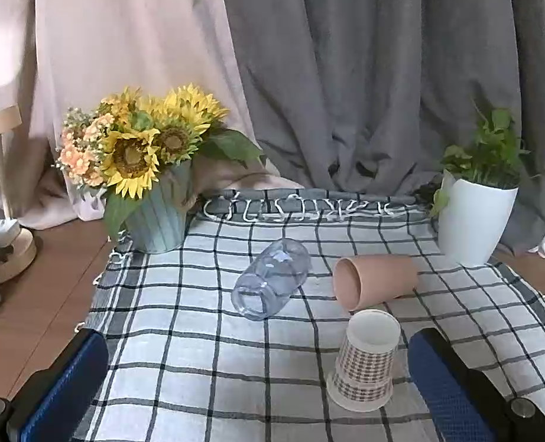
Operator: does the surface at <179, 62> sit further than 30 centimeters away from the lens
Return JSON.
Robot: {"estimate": true}
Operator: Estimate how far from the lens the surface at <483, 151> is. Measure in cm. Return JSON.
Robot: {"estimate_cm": 50.2}
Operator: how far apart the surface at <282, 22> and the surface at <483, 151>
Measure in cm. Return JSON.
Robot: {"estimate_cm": 39.3}
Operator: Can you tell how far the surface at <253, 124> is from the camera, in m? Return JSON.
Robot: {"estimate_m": 0.742}
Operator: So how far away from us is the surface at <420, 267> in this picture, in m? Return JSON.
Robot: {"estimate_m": 0.584}
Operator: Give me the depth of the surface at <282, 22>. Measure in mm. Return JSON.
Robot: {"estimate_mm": 555}
